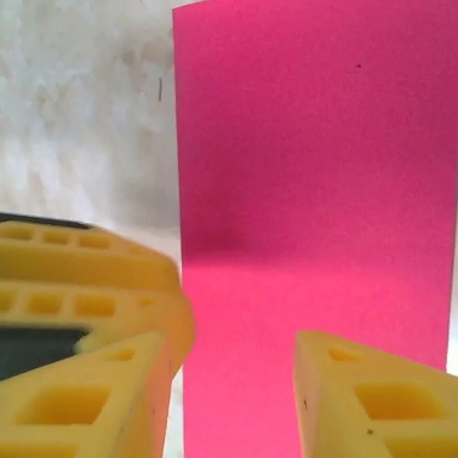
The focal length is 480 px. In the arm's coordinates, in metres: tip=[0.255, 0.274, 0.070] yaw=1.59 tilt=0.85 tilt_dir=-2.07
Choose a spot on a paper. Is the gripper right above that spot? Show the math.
Paper: at (318, 87)
Spot straight below the gripper: (379, 284)
Offset right in the image ≈ -0.019 m
Offset up in the image ≈ 0.057 m
Image right, in the arm's axes = (cos(yaw), sin(yaw)) = (cos(1.59), sin(1.59)) = (-0.019, 1.000)
Image up, in the arm's axes = (-sin(yaw), cos(yaw)) = (-1.000, -0.019)
Move = offset right × image right + offset up × image up = -0.019 × (-0.019, 1.000) + 0.057 × (-1.000, -0.019) = (-0.057, -0.020) m
Target = tip + move = (0.255, 0.274) + (-0.057, -0.020) = (0.198, 0.254) m
Length of the move = √((-0.057)² + (-0.020)²) = 0.060 m
Lined up (within 0.02 m)? 0.060 ≥ 0.02, so no
